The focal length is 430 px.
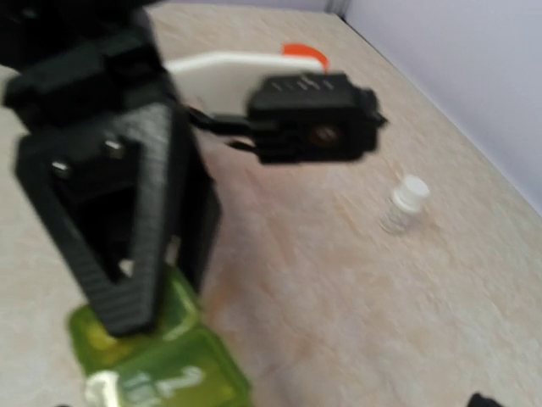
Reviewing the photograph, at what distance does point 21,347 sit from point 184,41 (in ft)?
1.59

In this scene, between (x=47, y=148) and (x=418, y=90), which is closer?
(x=47, y=148)

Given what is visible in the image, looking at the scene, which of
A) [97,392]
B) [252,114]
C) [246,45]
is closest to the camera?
[97,392]

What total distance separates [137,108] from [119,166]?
0.02m

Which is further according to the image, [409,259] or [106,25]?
[409,259]

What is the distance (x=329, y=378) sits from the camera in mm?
319

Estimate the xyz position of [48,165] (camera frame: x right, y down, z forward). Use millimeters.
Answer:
(-76, -13, 141)

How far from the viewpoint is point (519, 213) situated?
556mm

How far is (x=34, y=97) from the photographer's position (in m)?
0.14

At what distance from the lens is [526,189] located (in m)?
0.62

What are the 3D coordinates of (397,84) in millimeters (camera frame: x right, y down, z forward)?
(226, -205, 714)

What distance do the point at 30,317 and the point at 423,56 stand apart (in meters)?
0.74

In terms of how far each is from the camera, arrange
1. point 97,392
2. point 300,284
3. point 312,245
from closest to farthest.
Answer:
point 97,392 < point 300,284 < point 312,245

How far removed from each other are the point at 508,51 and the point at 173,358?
694 mm

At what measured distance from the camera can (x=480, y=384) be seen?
34.9 cm

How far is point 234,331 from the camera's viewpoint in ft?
1.06

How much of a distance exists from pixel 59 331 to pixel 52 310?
0.060 feet

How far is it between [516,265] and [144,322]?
0.49m

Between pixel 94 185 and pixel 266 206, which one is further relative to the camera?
pixel 266 206

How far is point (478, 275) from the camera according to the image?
44.5 centimetres

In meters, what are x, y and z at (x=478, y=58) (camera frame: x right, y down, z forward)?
(0.350, -0.240, 0.654)

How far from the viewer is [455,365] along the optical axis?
356 millimetres

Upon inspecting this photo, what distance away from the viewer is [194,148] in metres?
0.17
